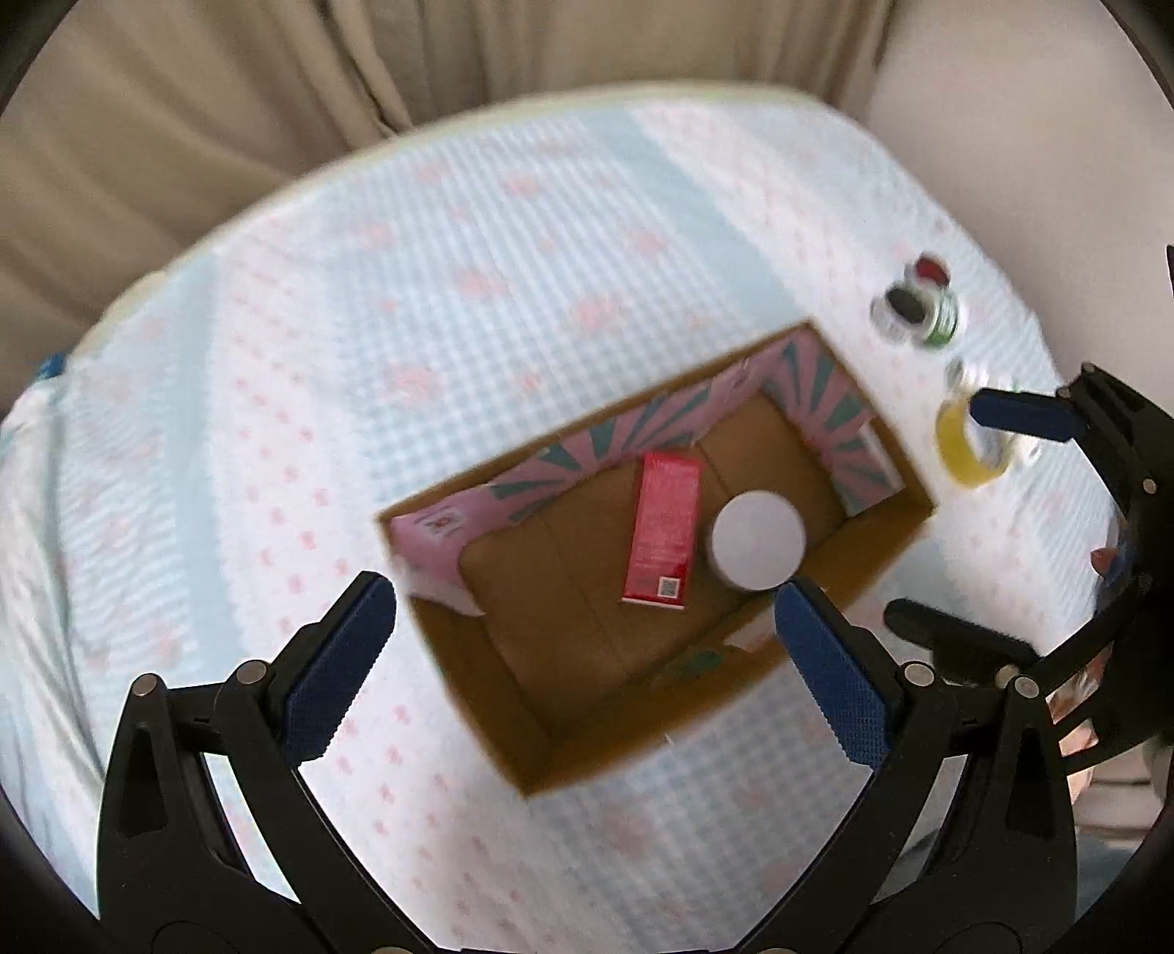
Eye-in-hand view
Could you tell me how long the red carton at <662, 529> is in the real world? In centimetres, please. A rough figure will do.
10 cm
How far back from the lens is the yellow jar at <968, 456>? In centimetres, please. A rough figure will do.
32 cm
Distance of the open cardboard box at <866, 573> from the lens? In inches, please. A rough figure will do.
9 in
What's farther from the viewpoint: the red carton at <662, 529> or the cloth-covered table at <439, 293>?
The cloth-covered table
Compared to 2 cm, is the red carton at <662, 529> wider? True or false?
True
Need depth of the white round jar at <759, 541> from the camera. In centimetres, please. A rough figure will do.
28 cm
